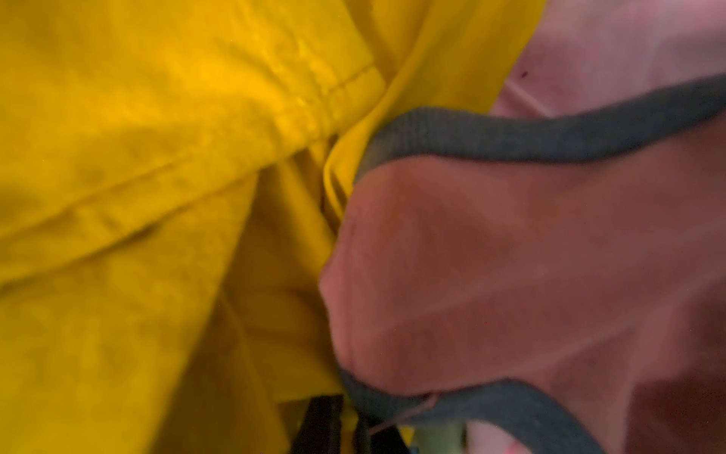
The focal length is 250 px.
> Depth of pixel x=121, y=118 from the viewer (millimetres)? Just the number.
51
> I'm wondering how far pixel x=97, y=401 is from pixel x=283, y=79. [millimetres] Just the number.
70
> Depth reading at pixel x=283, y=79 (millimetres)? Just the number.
59
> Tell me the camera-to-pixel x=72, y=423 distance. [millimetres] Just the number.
45
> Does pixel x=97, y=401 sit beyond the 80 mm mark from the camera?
no
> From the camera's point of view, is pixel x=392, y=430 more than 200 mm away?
no
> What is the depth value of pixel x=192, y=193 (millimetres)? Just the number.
53
